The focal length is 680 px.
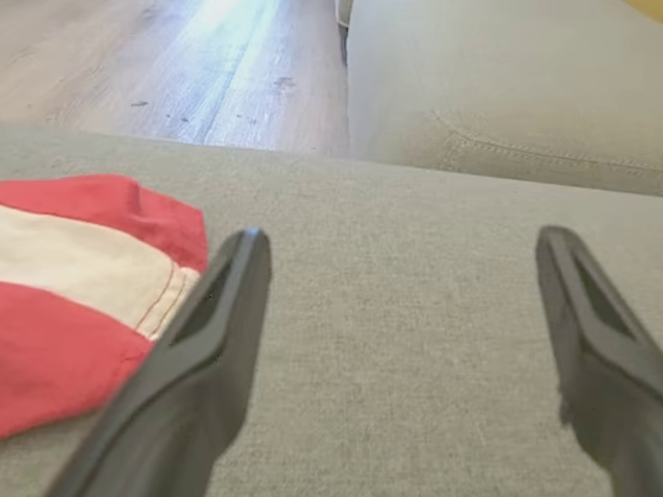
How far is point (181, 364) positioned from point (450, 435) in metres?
0.163

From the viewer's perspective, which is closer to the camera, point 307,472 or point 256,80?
point 307,472

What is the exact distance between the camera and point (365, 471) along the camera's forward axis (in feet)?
0.696

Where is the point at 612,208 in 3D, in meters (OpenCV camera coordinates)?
(0.174, -0.025, 0.406)

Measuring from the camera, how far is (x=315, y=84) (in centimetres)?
164.2

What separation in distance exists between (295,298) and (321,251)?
0.128ft

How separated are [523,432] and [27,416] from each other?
15.5cm

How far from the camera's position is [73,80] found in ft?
4.746

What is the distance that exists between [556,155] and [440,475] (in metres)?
0.445

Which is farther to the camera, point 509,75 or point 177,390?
point 509,75

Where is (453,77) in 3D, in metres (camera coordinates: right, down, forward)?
(0.128, -0.181, 0.697)

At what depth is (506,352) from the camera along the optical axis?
26.3 centimetres

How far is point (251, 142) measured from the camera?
1.310 meters

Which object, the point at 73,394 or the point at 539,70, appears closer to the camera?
the point at 73,394

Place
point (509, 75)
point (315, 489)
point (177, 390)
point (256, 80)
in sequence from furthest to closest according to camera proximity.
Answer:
1. point (256, 80)
2. point (509, 75)
3. point (315, 489)
4. point (177, 390)

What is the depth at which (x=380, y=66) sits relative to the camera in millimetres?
872

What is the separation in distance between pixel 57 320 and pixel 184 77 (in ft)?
4.658

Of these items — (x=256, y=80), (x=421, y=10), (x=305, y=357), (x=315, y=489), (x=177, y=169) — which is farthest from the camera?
(x=256, y=80)

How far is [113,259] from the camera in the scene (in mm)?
256

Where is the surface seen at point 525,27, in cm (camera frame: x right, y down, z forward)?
(26.0, -29.7, 87.1)

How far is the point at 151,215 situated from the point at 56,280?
5.5 centimetres

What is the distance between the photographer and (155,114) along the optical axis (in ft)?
4.464

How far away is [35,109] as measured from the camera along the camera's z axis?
1.298m
